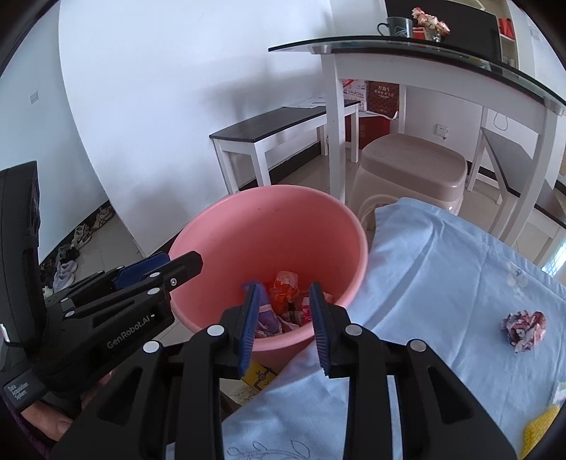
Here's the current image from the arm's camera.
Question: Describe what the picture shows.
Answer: A black gripper is held over a surface covered with a light blue cloth, next to a pink tub holding a few colourful crumpled items, with stools and a tall dark-topped table behind.

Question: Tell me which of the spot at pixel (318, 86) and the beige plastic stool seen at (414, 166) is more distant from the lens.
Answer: The spot at pixel (318, 86)

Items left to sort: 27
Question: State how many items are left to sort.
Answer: There are 27 items left to sort.

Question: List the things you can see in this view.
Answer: A black gripper, a pink tub with colourful items inside, a light blue cloth, a crumpled purplish item, a beige stool, benches with dark tops, a tall table, a metal mug, flowers and some shoes.

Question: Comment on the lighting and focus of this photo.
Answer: The scene is brightly and evenly lit, and most of it looks reasonably sharp.

